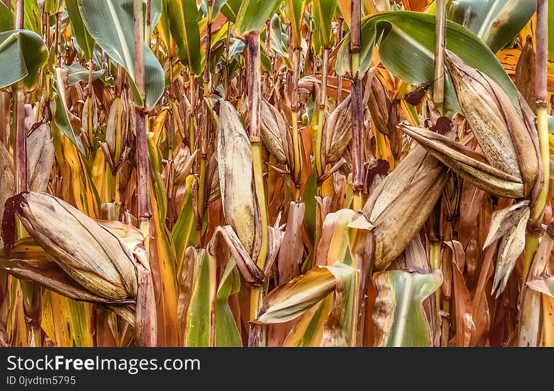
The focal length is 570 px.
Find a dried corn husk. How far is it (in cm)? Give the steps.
Location: (236, 175)
Edges: (226, 101), (250, 253)
Size in pixels = √((250 - 226)² + (253 - 101)²) = 154 px
Physical size ≈ 23.2 cm
Depth = focal length · physical size / size in pixels = 570 · 23.2 / 154 = 85.9 cm
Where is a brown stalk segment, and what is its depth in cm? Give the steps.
Location: (254, 85)
Edges: (254, 32), (254, 143)
Size in pixels = 143 - 32 = 111 px
Physical size ≈ 16.6 cm
Depth = focal length · physical size / size in pixels = 570 · 16.6 / 111 = 85.2 cm
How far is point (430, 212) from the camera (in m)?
0.855
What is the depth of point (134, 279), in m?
0.836
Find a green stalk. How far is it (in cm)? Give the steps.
Location: (256, 167)
Edges: (256, 31), (261, 343)
Size in pixels = √((261 - 256)² + (343 - 31)²) = 312 px
Physical size ≈ 47.2 cm
Depth = focal length · physical size / size in pixels = 570 · 47.2 / 312 = 86.2 cm
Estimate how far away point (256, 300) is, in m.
0.869
